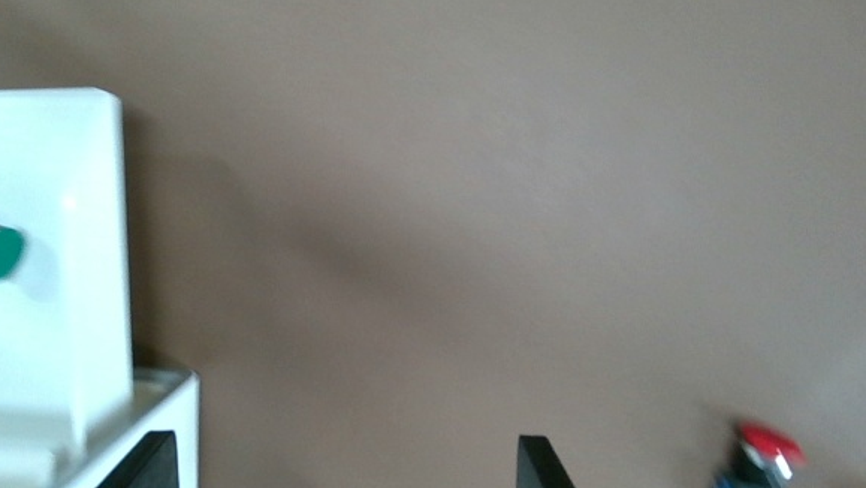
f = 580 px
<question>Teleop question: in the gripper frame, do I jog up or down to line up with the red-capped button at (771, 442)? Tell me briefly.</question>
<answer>Move the gripper down.</answer>
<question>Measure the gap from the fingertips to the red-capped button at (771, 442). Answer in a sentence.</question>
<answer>The red-capped button at (771, 442) lies roughly 0.388 m from the fingertips.</answer>
